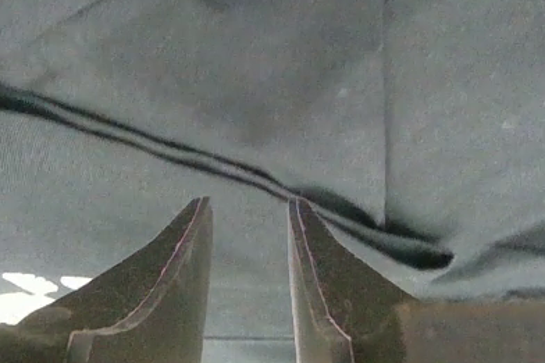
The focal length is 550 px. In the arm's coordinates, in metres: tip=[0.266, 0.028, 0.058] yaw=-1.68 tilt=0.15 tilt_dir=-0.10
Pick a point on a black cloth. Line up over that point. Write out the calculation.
Black cloth: pixel (104, 14)
Spot straight below the gripper: (251, 118)
Gap right in the image ≈ -0.040 m
Gap up in the image ≈ 0.038 m
Image right, in the arm's axes = (cos(yaw), sin(yaw)) = (cos(-1.68), sin(-1.68)) = (-0.109, -0.994)
Image up, in the arm's axes = (-sin(yaw), cos(yaw)) = (0.994, -0.109)
Move = gap right · image right + gap up · image up = -0.040 · (-0.109, -0.994) + 0.038 · (0.994, -0.109) = (0.042, 0.036) m
Target = tip + move = (0.266, 0.028) + (0.042, 0.036) = (0.308, 0.064) m
Length of the move = √(0.042² + 0.036²) = 0.055 m
Lined up to begin with (within 0.02 m)? 0.055 ≥ 0.02, so no
